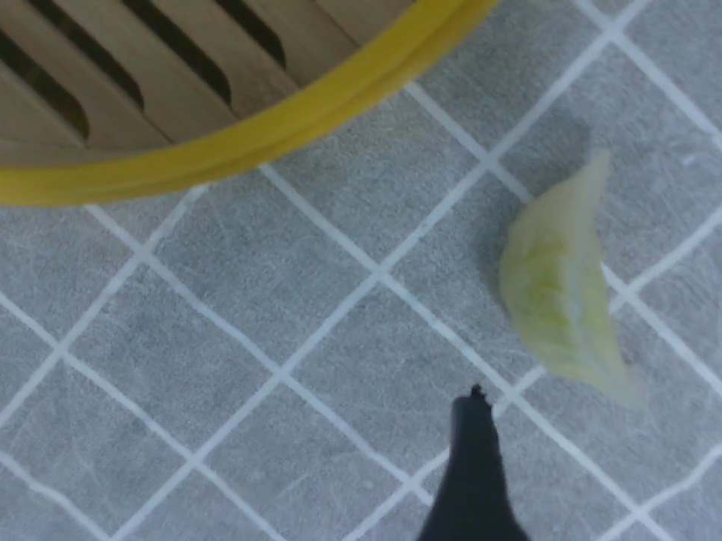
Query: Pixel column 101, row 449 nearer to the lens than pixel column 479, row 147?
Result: no
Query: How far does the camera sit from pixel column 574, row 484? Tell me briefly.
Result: It's roughly 18.5 cm from the lens.
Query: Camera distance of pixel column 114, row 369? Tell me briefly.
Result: 18.9 cm from the camera.
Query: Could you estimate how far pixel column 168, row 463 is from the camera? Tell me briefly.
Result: Maybe 19.5 cm.
